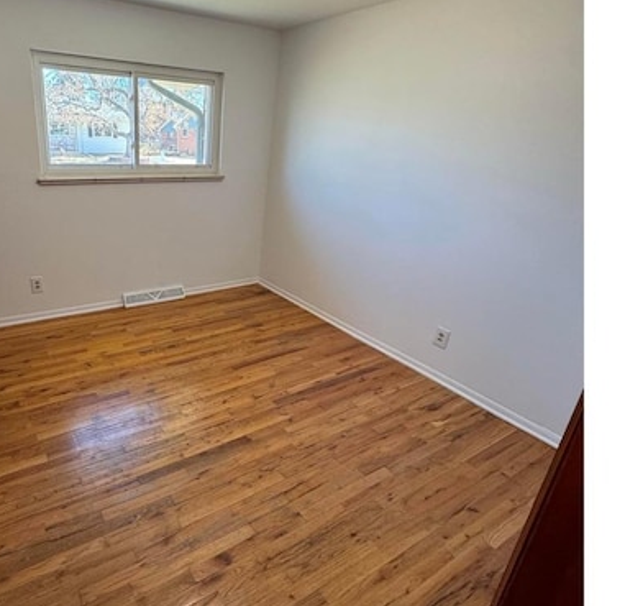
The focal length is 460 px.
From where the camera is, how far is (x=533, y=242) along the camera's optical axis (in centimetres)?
232

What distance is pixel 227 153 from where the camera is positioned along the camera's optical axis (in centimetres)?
403

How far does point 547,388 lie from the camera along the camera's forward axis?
2422 mm

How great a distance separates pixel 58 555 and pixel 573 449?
189 cm

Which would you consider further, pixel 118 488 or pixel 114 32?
pixel 114 32

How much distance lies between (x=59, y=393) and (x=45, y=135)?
5.99 feet

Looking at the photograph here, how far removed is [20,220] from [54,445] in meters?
1.83

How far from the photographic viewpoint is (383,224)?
3.20 meters

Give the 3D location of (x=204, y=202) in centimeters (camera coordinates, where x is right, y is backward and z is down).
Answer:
(-93, -407, -89)

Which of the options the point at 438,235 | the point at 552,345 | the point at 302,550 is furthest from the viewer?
the point at 438,235

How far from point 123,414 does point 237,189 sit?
233cm

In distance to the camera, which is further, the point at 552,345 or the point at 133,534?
the point at 552,345

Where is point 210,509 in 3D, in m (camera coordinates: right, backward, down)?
(-0.41, -1.97, 0.84)

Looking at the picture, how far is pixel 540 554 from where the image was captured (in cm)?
62

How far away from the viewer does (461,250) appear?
8.84 feet

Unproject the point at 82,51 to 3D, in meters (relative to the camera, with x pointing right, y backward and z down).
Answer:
(-1.55, -3.18, -1.72)

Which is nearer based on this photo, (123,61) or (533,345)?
(533,345)

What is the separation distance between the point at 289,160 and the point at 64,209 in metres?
1.79

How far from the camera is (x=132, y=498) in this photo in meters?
2.02

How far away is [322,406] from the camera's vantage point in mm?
2701

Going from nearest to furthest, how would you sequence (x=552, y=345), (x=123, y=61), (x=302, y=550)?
(x=302, y=550) < (x=552, y=345) < (x=123, y=61)

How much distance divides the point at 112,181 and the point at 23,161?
1.86 ft

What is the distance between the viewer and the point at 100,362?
10.1 feet
